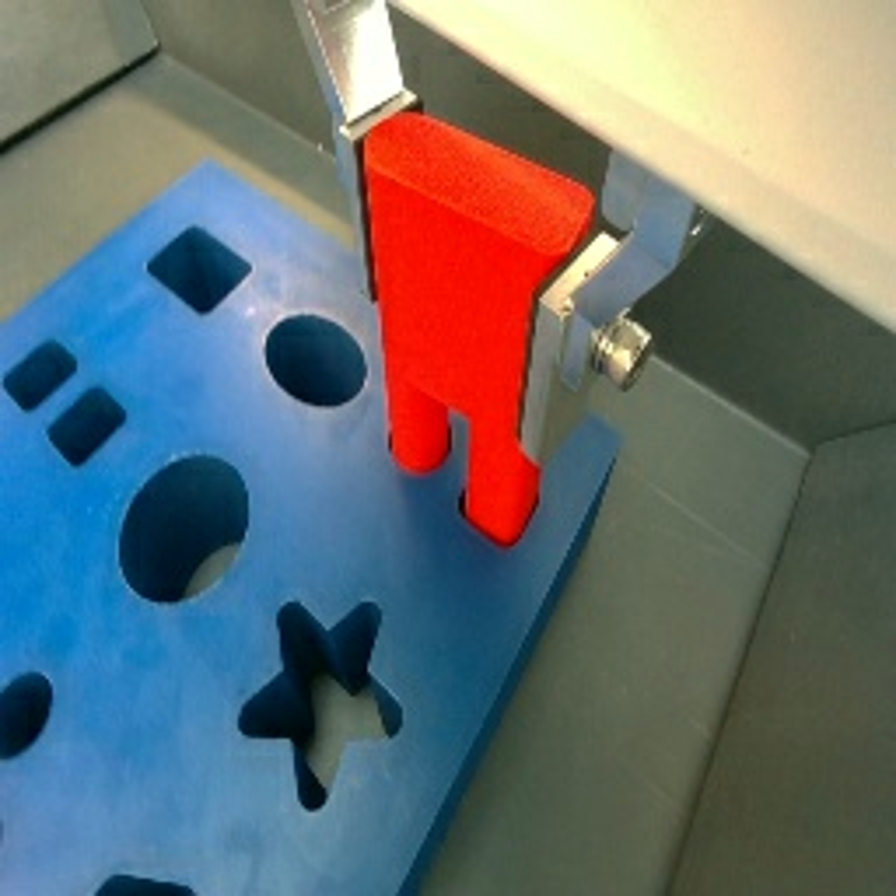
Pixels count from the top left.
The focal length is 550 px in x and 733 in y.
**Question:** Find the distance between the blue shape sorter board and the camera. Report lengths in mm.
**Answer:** 165 millimetres

